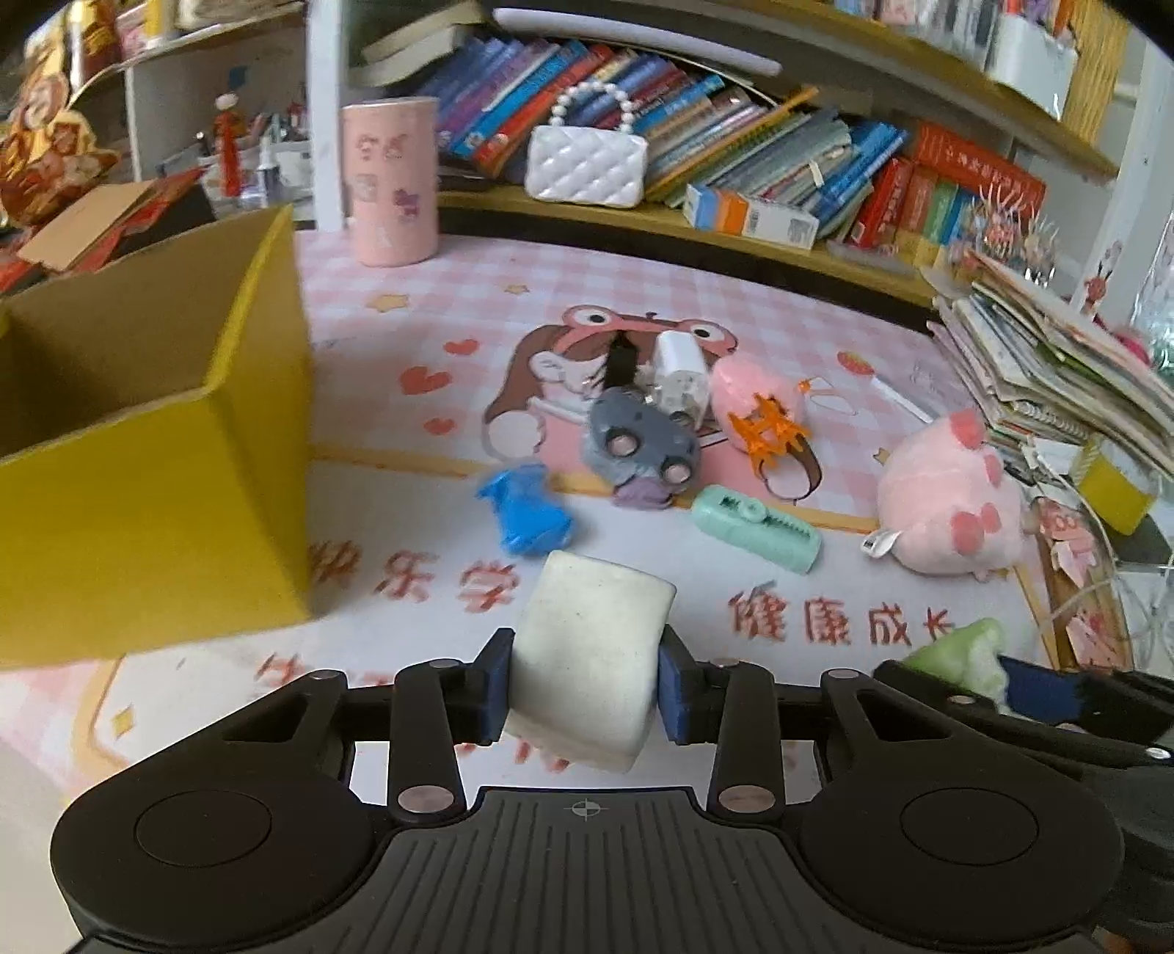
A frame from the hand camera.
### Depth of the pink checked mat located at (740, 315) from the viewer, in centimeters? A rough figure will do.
It's 49 centimeters away.

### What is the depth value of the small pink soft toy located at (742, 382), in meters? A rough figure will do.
Around 0.30 meters.

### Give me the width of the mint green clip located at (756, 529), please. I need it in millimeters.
25 millimeters, roughly.

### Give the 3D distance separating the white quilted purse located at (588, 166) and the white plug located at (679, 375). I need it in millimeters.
Close to 356 millimeters.

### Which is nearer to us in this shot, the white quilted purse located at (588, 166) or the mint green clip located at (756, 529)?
the mint green clip

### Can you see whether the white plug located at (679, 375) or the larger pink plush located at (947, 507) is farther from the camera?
The white plug is further away.

